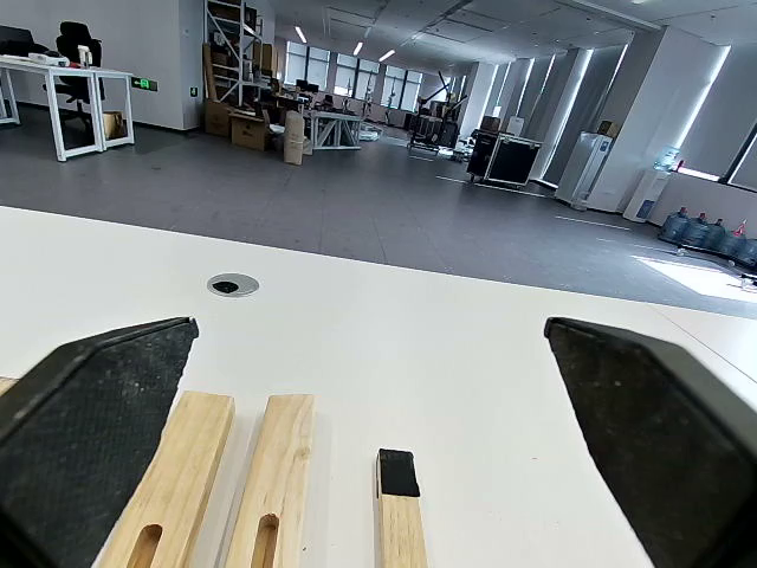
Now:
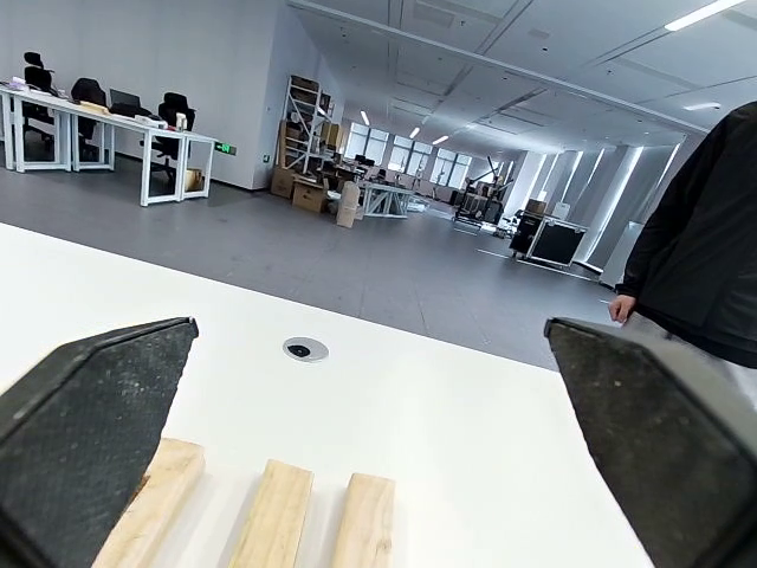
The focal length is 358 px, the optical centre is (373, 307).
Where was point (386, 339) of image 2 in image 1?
[322, 268]
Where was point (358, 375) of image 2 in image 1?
[291, 305]
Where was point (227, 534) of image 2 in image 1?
hidden
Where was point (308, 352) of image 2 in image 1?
[236, 287]
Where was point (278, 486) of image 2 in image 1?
[192, 414]
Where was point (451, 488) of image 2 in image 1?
[380, 395]
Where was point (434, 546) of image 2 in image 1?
[360, 446]
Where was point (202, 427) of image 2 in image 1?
hidden
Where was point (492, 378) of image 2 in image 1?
[431, 293]
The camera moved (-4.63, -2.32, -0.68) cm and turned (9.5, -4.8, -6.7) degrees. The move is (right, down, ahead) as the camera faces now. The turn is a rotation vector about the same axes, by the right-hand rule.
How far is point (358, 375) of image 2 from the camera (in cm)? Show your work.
Match in image 1: (291, 305)
Lens distortion: small
Corrected for the turn = (291, 305) rotated by (-9.5, 4.8, 6.7) degrees = (319, 356)
Shift in x = 319 - 358 = -39 px
Pixels from centre = 319 - 373 = -54 px
Depth = (focal length * move right - pixels from centre * move ahead) / shift = (358 * (-4.63) - (-54) * (-0.68)) / (-39) = (-1657.54 - 36.72) / (-39) = -1694.26 / (-39) = 43.4 cm
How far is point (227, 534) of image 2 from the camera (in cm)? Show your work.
Match in image 1: hidden, so can't triangulate
Depth ≈ 22.7 cm
